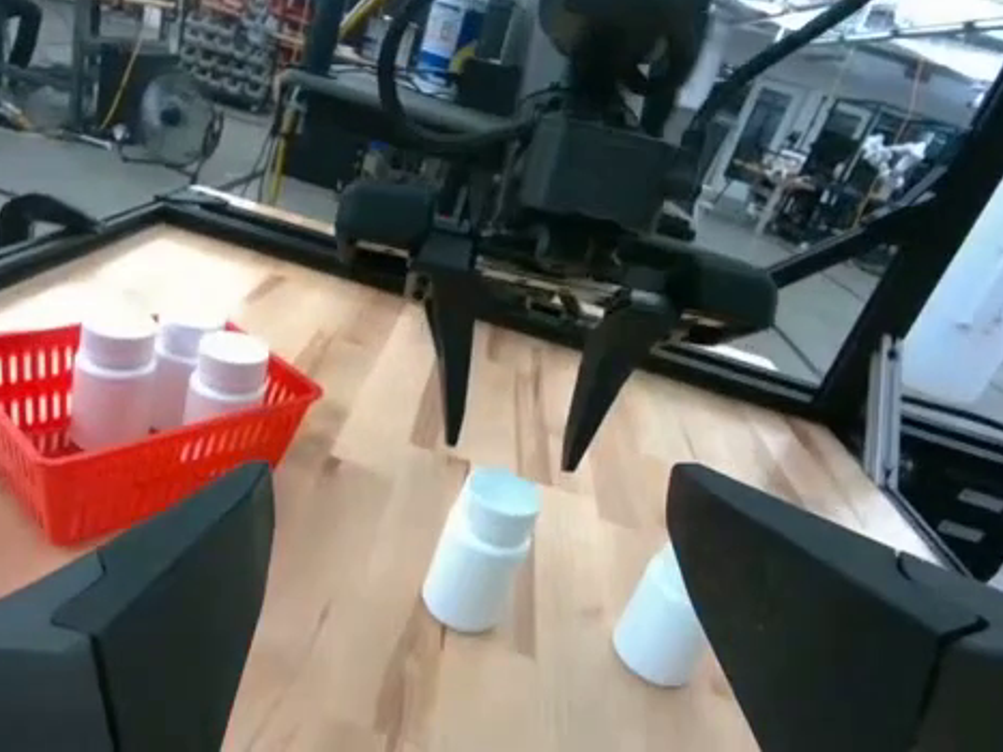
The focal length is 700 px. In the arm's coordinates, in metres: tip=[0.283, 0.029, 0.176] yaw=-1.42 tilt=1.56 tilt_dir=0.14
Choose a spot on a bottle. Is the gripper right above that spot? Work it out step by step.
Bottle: pixel (484, 540)
Spot straight below the gripper: below the image
Offset right in the image: about 0.053 m
Offset up in the image: about 0.163 m
Image right, in the arm's axes = (cos(yaw), sin(yaw)) = (cos(-1.42), sin(-1.42)) = (0.150, -0.989)
Image up, in the arm's axes = (-sin(yaw), cos(yaw)) = (0.989, 0.150)
Move = offset right * image right + offset up * image up = 0.053 * (0.150, -0.989) + 0.163 * (0.989, 0.150) = (0.169, -0.028) m
New position = tip + move = (0.283, 0.029) + (0.169, -0.028) = (0.452, 0.001) m
Length of the move = sqrt(0.169^2 + (-0.028)^2) = 0.171 m
Lined up (within 0.02 m)? 0.171 >= 0.02, so no
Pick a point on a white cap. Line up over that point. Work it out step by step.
White cap: pixel (230, 357)
Spot straight below the gripper: below the image
Offset right in the image: about -0.081 m
Offset up in the image: about 0.233 m
Image right, in the arm's axes = (cos(yaw), sin(yaw)) = (cos(-1.42), sin(-1.42)) = (0.150, -0.989)
Image up, in the arm's axes = (-sin(yaw), cos(yaw)) = (0.989, 0.150)
Move = offset right * image right + offset up * image up = -0.081 * (0.150, -0.989) + 0.233 * (0.989, 0.150) = (0.218, 0.115) m
New position = tip + move = (0.283, 0.029) + (0.218, 0.115) = (0.501, 0.144) m
Length of the move = sqrt(0.218^2 + 0.115^2) = 0.246 m
Lined up before the move (within 0.02 m)? 0.246 >= 0.02, so no
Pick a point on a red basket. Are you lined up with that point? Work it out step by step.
Red basket: pixel (89, 493)
Spot straight below the gripper: below the image
Offset right in the image: about -0.116 m
Offset up in the image: about 0.162 m
Image right, in the arm's axes = (cos(yaw), sin(yaw)) = (cos(-1.42), sin(-1.42)) = (0.150, -0.989)
Image up, in the arm's axes = (-sin(yaw), cos(yaw)) = (0.989, 0.150)
Move = offset right * image right + offset up * image up = -0.116 * (0.150, -0.989) + 0.162 * (0.989, 0.150) = (0.143, 0.139) m
New position = tip + move = (0.283, 0.029) + (0.143, 0.139) = (0.426, 0.168) m
Length of the move = sqrt(0.143^2 + 0.139^2) = 0.199 m
Lined up (within 0.02 m)? 0.199 >= 0.02, so no
